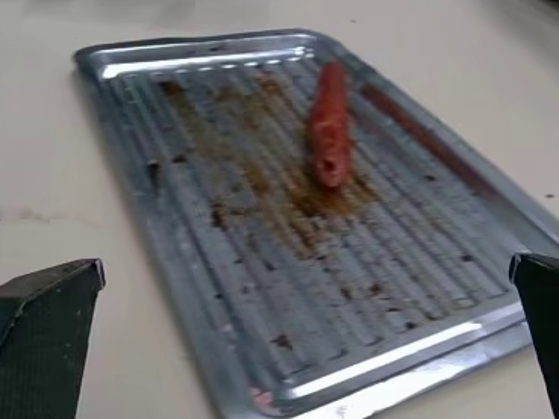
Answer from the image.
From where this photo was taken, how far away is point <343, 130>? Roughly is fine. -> ~27 centimetres
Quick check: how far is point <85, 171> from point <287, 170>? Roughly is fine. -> ~9 centimetres
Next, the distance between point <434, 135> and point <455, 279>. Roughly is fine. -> ~10 centimetres
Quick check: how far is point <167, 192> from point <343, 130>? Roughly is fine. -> ~8 centimetres
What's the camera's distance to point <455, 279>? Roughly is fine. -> ~22 centimetres
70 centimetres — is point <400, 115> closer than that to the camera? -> yes
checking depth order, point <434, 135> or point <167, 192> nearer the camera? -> point <167, 192>
